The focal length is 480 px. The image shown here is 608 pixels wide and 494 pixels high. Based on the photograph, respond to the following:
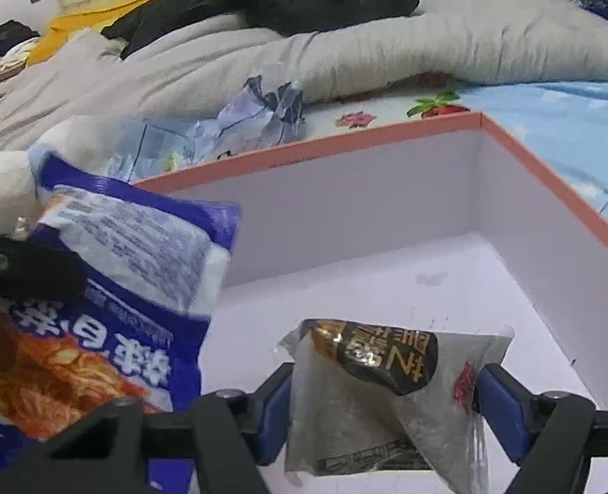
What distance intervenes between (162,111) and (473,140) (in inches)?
17.90

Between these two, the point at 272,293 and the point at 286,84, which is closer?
the point at 272,293

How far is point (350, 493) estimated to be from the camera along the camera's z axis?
8.85 inches

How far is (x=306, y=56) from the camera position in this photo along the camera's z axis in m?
0.67

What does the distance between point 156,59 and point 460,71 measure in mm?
485

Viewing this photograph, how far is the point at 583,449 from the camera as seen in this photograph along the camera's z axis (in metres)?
0.07

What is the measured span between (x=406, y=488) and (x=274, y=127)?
437 mm

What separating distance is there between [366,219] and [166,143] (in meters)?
0.33

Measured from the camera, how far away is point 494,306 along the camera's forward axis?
13.36 inches

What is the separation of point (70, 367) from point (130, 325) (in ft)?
0.12

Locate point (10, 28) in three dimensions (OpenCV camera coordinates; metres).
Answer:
(-1.413, -0.995, 1.750)

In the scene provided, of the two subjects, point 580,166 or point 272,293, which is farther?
point 580,166

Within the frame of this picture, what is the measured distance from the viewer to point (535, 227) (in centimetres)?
29.9

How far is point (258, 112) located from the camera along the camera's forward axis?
0.55 metres

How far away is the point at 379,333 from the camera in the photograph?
0.13 m

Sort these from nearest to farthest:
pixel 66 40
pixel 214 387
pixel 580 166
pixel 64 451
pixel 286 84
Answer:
pixel 64 451
pixel 214 387
pixel 580 166
pixel 286 84
pixel 66 40

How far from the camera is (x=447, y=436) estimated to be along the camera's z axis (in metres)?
0.13

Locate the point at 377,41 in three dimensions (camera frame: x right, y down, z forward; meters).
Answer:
(0.099, -0.305, 0.659)

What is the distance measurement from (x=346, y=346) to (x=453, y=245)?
0.30m

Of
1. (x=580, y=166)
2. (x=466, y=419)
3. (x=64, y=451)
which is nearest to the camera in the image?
(x=64, y=451)

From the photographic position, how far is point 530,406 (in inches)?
3.59

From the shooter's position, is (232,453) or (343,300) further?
(343,300)

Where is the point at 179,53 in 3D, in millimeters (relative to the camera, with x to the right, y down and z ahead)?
(-217, -319, 735)
